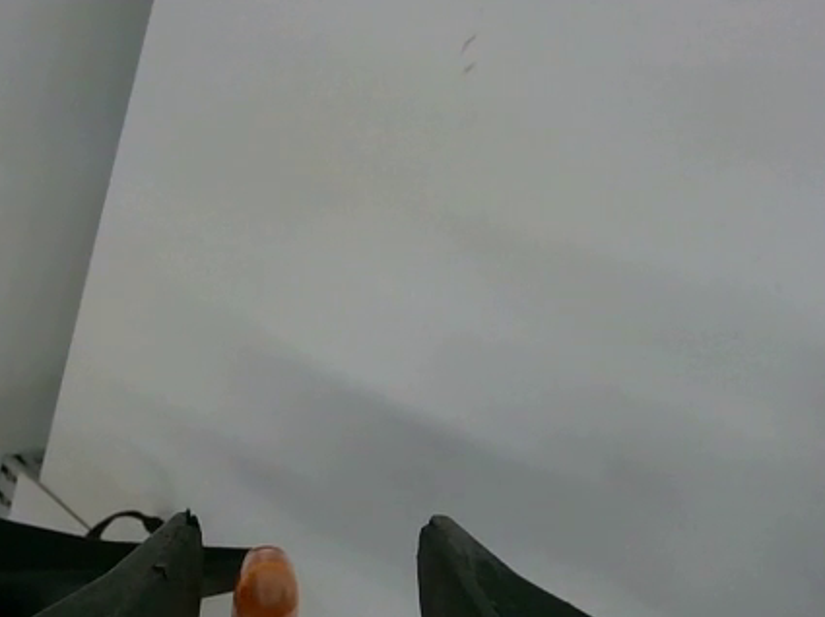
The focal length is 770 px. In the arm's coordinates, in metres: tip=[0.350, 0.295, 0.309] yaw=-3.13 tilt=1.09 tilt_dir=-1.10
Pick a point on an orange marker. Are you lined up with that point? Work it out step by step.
Orange marker: pixel (264, 596)
Where the gripper would land if it went straight down: (716, 483)
Offset right in the picture ≈ -0.007 m
Offset up in the picture ≈ -0.013 m
Picture right, in the arm's axes = (cos(yaw), sin(yaw)) = (cos(-3.13), sin(-3.13)) = (-1.000, -0.012)
Picture up, in the arm's axes = (-sin(yaw), cos(yaw)) = (0.012, -1.000)
Move = offset right * picture right + offset up * picture up = -0.007 * (-1.000, -0.012) + (-0.013) * (0.012, -1.000) = (0.007, 0.013) m
New position = tip + move = (0.350, 0.295) + (0.007, 0.013) = (0.357, 0.308) m
Length of the move = sqrt(0.007^2 + 0.013^2) = 0.015 m
Lined up (within 0.02 m)? 0.015 < 0.02, so yes
